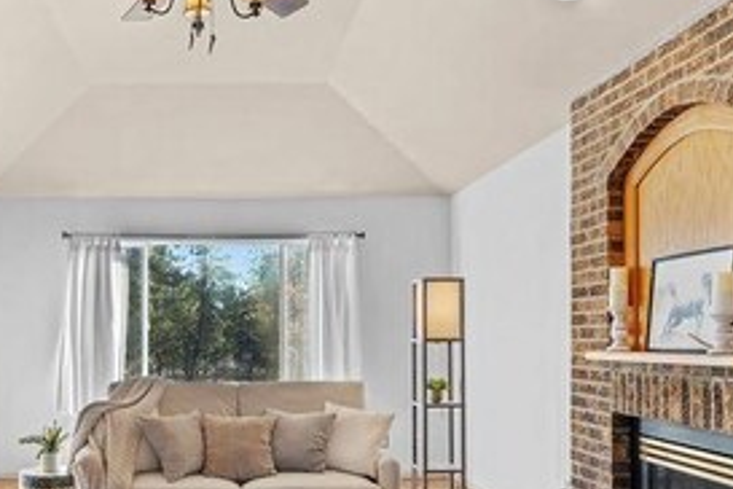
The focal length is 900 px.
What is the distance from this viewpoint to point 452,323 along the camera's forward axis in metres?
5.71

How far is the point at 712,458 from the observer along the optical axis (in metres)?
3.77

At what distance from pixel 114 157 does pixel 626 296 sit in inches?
161

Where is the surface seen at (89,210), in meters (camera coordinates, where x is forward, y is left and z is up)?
(7.41, 2.34, 0.29)

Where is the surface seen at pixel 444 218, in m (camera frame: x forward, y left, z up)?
(7.89, -0.62, 0.19)

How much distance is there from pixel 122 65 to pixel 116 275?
7.02ft

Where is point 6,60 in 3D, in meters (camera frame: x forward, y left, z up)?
(5.01, 2.05, 1.05)

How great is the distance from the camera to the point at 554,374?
549cm

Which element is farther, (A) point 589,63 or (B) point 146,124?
(B) point 146,124

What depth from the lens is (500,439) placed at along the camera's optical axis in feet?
20.6

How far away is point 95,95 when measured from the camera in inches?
243

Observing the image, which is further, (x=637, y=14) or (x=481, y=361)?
(x=481, y=361)

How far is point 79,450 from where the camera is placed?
4393 mm

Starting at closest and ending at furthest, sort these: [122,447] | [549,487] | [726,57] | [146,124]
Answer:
1. [726,57]
2. [122,447]
3. [549,487]
4. [146,124]

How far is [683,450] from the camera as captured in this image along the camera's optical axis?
4.01 metres

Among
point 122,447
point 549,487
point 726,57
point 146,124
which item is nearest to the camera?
point 726,57

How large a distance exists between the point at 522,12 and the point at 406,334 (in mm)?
3924

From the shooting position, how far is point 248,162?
7.04 metres

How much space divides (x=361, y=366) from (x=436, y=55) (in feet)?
10.7

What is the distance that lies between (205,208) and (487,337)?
2581 mm

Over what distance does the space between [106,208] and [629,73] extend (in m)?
4.51

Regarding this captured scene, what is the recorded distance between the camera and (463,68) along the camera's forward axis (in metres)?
5.14

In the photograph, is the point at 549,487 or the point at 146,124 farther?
the point at 146,124
